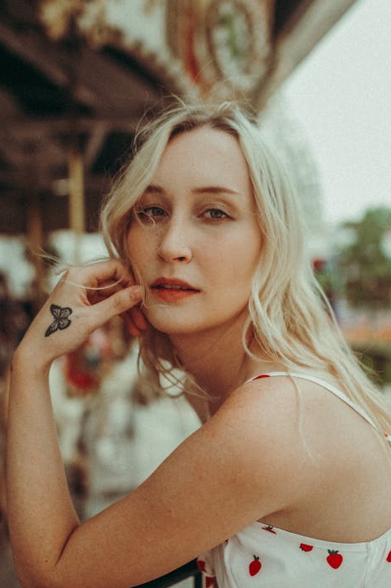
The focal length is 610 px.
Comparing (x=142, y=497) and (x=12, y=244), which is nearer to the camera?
(x=142, y=497)

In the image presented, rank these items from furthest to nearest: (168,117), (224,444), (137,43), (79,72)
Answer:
(79,72) → (137,43) → (168,117) → (224,444)

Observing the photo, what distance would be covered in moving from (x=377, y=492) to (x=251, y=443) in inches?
10.9

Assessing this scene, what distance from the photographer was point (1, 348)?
5476 mm

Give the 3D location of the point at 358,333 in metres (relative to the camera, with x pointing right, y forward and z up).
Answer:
(7.95, 29.27, -1.95)

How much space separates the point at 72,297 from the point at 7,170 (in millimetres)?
8543

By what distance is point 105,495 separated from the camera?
15.7 ft

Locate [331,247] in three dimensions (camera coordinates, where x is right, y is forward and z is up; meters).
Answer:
(6.49, 29.03, 2.20)

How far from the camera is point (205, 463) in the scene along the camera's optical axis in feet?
2.83

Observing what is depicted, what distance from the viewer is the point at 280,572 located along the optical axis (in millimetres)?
936

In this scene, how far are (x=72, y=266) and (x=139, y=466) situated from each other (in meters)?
4.64

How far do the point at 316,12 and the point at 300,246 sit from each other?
6.69 meters

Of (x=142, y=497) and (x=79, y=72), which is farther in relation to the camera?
(x=79, y=72)

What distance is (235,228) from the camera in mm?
1114

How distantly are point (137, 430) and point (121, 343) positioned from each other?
1.09m

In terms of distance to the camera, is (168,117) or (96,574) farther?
(168,117)

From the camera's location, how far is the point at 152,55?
4026mm

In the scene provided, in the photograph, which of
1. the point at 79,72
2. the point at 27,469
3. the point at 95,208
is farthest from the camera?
the point at 95,208

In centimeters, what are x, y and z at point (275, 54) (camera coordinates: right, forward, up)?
(97, 746, 285)

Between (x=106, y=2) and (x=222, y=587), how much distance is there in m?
3.18

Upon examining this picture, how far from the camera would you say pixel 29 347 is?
45.3 inches

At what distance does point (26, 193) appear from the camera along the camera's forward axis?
31.3 ft

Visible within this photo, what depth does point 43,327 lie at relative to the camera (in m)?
1.19
